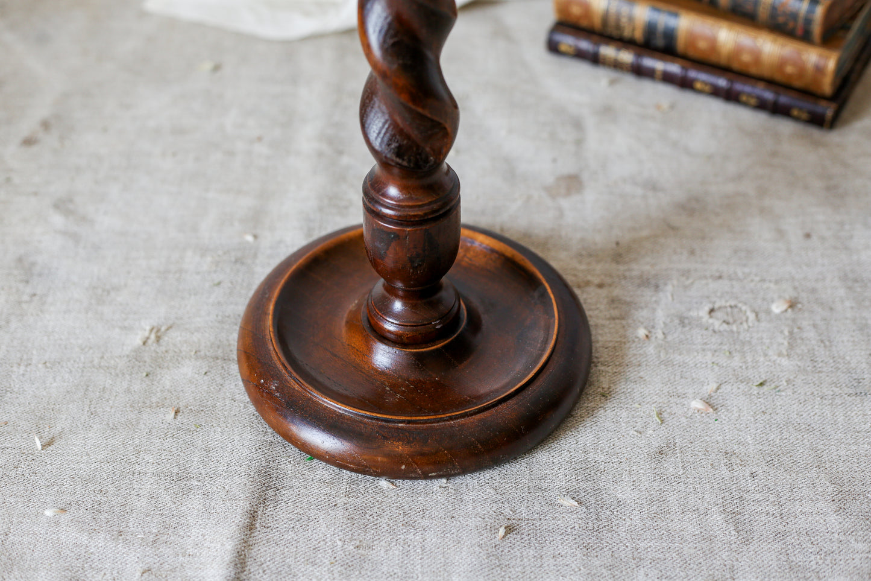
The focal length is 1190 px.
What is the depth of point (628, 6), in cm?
65.1
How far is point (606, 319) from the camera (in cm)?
51.2
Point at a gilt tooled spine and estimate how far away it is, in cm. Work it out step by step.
Pixel: (692, 76)
Edges: (548, 35), (835, 116)
Size in the image = √((835 - 548)² + (116 - 35)²) = 298 px
Real size ≈ 16.4 cm
Depth = focal length · real size / size in the image = 1190 · 16.4 / 298 = 65.5 cm
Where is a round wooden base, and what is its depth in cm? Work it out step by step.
Pixel: (413, 384)
Edges: (240, 360), (588, 360)
Size in the image = 588 - 240 = 348 px
Real size ≈ 13.5 cm
Depth = focal length · real size / size in the image = 1190 · 13.5 / 348 = 46.2 cm
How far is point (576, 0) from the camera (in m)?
0.666
